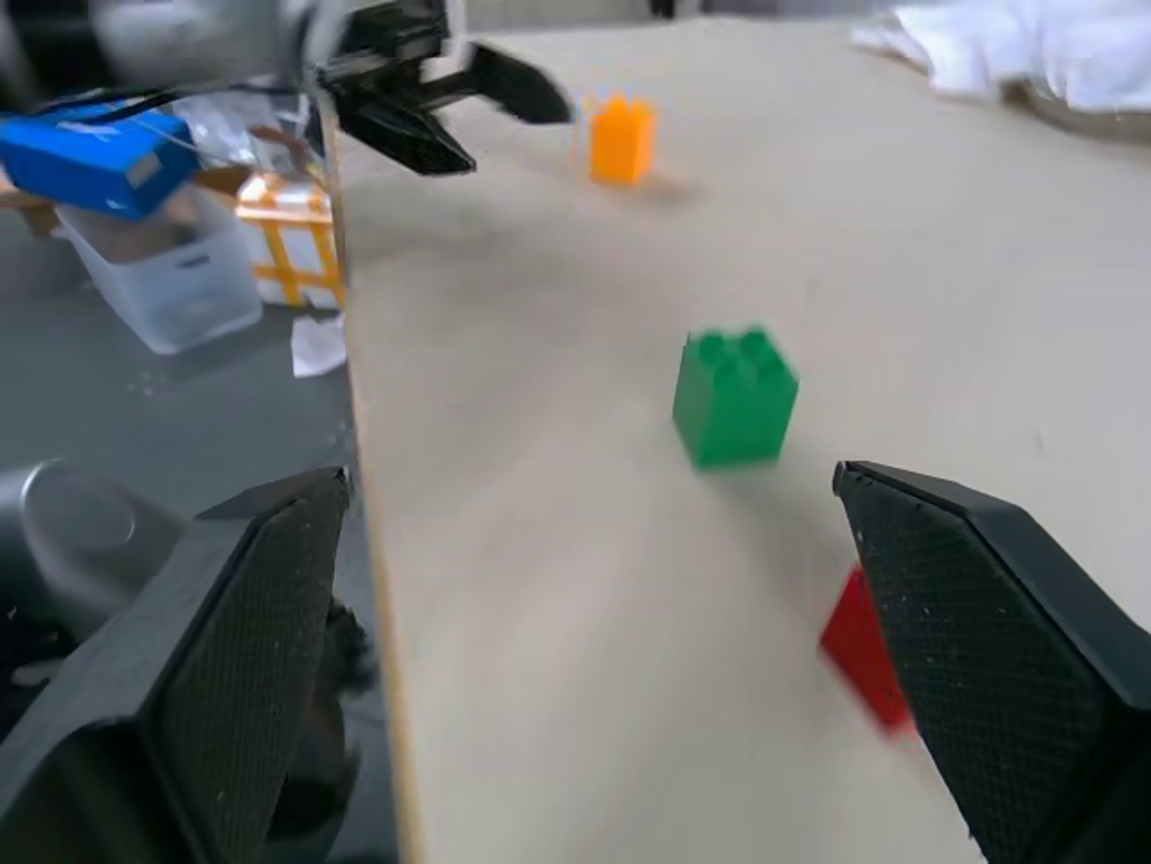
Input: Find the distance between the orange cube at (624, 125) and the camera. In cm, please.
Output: Depth: 41.4 cm.
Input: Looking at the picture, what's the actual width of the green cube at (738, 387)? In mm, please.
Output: It measures about 44 mm.
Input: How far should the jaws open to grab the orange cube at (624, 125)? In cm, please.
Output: Just about 3.8 cm.
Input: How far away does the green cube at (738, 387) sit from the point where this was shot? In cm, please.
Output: Roughly 23.3 cm.
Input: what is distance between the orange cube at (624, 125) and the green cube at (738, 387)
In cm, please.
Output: Just about 24.4 cm.
